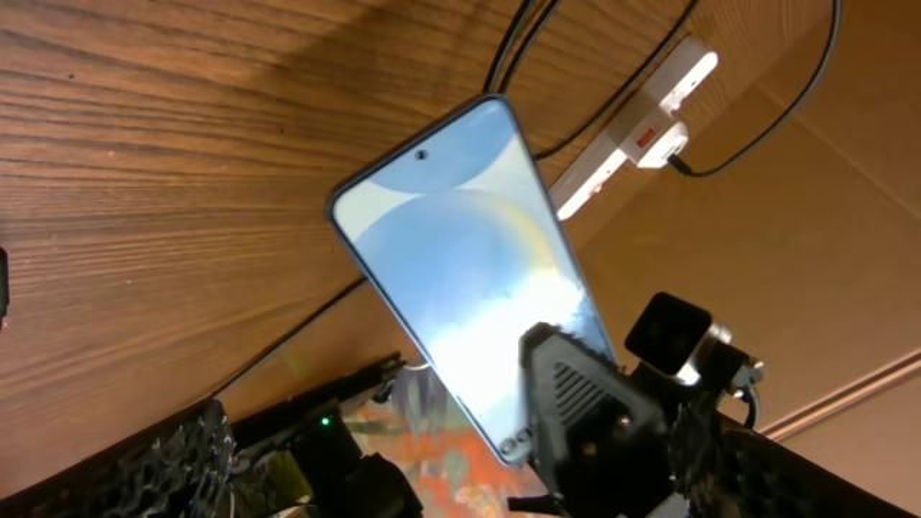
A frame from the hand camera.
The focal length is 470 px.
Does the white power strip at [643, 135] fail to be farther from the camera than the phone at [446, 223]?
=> No
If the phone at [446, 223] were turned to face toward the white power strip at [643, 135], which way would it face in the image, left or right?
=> Right
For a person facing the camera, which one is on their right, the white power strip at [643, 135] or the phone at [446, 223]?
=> The phone
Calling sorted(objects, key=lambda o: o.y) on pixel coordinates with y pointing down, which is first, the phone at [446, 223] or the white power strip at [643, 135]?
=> The white power strip
